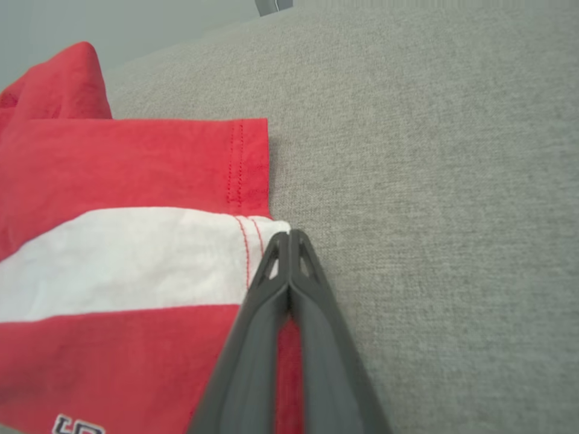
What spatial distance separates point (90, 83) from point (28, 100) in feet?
0.119

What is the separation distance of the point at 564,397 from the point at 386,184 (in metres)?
0.085

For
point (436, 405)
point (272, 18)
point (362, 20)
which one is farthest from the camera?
point (272, 18)

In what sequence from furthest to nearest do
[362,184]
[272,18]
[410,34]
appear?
1. [272,18]
2. [410,34]
3. [362,184]

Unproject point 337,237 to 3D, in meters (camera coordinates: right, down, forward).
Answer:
(0.019, 0.008, 0.120)

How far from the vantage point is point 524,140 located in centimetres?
12.0

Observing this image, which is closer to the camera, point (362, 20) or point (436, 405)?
point (436, 405)

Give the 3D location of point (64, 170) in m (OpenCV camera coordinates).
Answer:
(-0.096, -0.020, 0.122)

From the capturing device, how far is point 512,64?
0.147 m

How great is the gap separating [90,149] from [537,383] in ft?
0.590

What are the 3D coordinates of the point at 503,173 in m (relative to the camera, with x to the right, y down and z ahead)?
(0.081, -0.017, 0.115)

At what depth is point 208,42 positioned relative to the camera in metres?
0.304

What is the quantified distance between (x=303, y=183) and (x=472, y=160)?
7.0cm

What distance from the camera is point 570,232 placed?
0.098m

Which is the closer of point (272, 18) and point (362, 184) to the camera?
point (362, 184)

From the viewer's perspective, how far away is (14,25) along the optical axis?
64.1cm

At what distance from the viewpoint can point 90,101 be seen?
15.4 cm

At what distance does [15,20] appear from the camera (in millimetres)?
632

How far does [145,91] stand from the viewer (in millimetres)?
258

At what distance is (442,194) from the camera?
117 mm

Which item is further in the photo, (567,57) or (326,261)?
(567,57)

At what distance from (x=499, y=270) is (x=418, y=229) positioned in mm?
28

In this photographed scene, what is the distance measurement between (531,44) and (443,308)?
150mm
